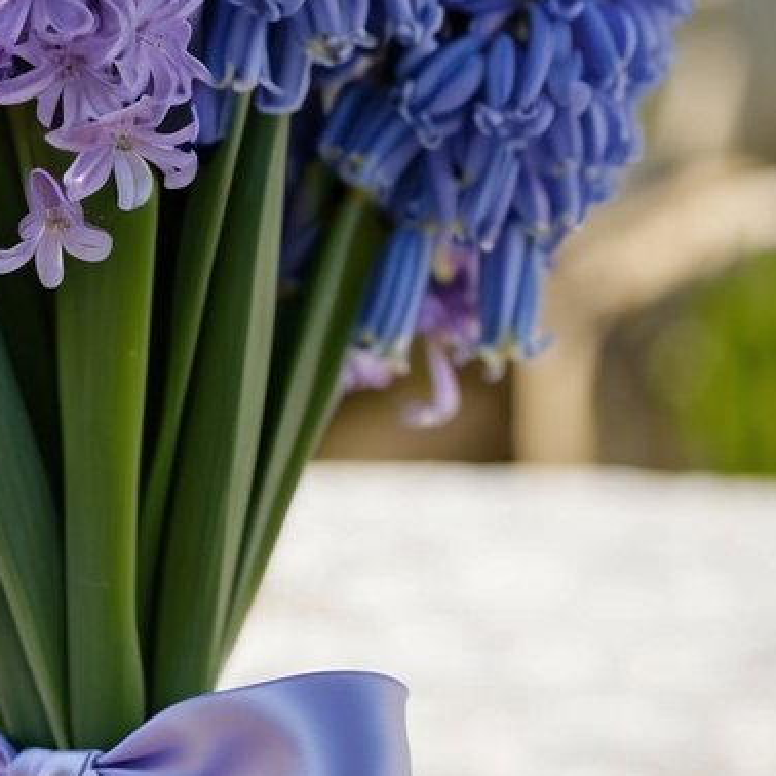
Q: Please work out how wide the green stem at <220, 423> is. Use millimetres.
A: 10 millimeters
